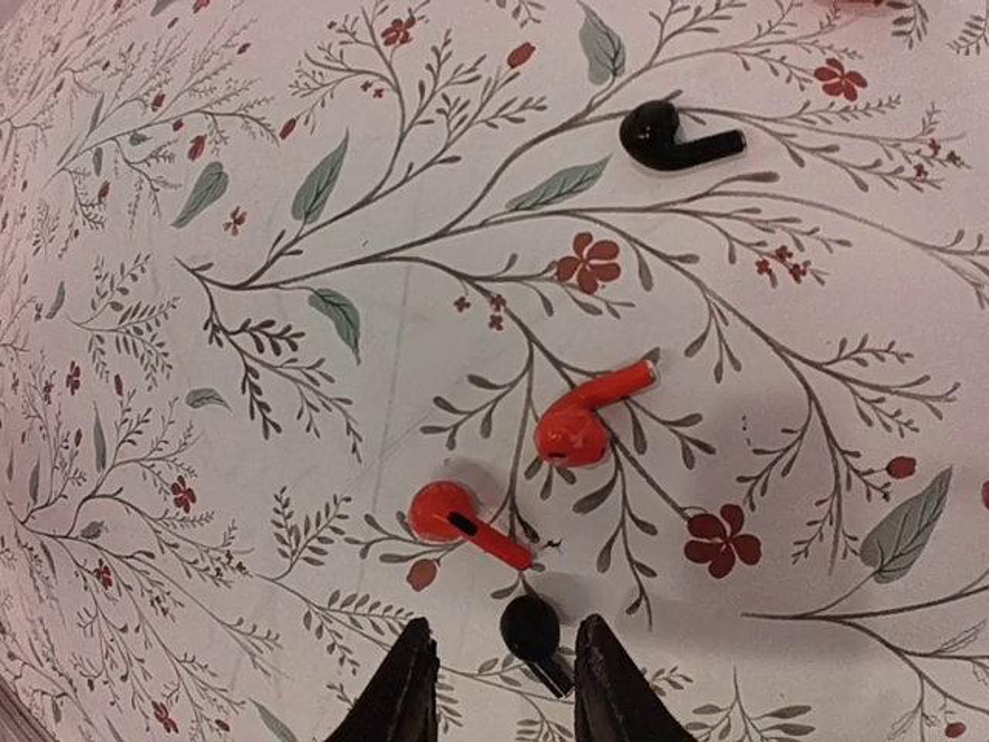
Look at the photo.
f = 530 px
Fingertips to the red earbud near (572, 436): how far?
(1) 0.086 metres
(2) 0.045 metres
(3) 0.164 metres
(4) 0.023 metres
2
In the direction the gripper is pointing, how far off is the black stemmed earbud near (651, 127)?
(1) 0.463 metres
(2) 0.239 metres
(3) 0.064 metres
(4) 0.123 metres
3
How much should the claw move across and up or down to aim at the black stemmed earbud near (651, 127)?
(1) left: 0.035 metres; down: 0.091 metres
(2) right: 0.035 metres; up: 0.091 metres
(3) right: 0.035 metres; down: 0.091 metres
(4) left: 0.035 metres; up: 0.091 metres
2
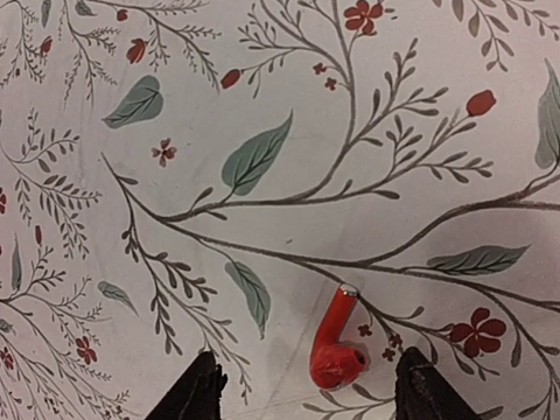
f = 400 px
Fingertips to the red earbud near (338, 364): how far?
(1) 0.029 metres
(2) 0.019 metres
2
